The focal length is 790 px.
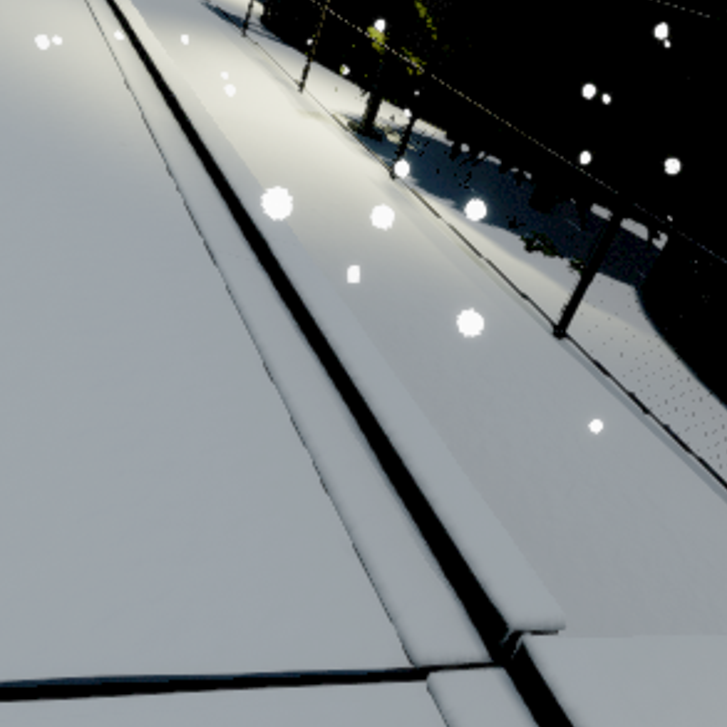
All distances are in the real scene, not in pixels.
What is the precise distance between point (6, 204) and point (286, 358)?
8.15 ft

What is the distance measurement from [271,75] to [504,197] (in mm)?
5397

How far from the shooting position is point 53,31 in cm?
1308

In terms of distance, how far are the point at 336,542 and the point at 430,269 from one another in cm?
547

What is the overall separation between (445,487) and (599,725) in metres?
1.62

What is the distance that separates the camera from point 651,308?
11.5 metres

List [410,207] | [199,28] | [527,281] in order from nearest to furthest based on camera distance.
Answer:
1. [527,281]
2. [410,207]
3. [199,28]

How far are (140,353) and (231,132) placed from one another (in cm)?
768

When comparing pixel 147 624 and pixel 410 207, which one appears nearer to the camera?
pixel 147 624

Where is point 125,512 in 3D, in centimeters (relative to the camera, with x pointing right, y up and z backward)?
(-105, -68, -359)

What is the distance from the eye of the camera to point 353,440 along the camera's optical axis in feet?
15.8

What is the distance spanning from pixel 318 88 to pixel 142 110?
8733mm

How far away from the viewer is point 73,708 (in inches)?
101

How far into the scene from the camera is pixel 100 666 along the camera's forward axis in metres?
2.76

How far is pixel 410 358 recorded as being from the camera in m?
7.02

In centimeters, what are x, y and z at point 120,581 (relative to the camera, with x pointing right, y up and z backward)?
(-97, -89, -319)

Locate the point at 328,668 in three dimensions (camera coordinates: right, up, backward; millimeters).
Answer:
(-144, -1258, -3116)

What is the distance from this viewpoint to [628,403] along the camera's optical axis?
291 inches

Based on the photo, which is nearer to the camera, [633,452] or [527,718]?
[527,718]

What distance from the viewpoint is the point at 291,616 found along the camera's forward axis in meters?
3.32

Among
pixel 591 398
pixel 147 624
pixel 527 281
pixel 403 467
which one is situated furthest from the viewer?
pixel 527 281

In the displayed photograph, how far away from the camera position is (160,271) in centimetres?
635

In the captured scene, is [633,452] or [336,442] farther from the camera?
[633,452]
